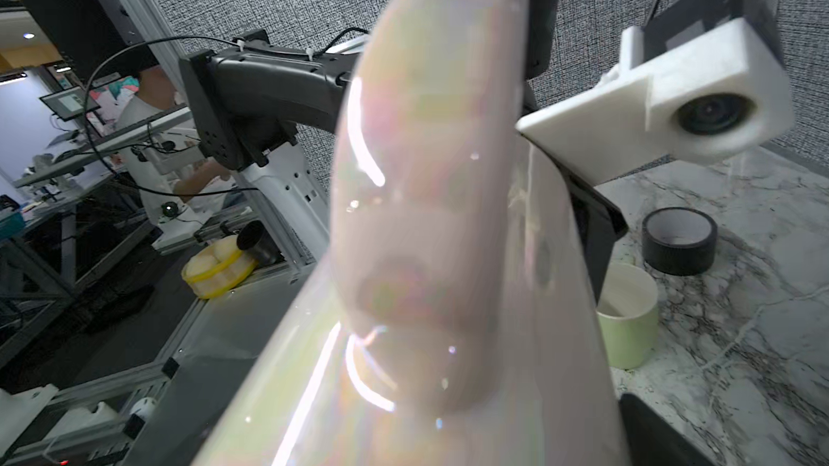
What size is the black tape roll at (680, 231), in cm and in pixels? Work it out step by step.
Physical size ~ 10.6 cm
Edge pixels: (679, 207), (679, 275)
Size in the image = 275 - 207 = 68 px
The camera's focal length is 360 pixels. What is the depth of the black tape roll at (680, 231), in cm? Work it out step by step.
Depth = focal length * physical size / size in the image = 360 * 10.6 / 68 = 56.1 cm
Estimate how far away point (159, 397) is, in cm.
65.6
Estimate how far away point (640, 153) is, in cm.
13.9
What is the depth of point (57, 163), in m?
0.733
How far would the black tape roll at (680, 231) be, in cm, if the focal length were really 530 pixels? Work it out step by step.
Depth = focal length * physical size / size in the image = 530 * 10.6 / 68 = 82.6 cm
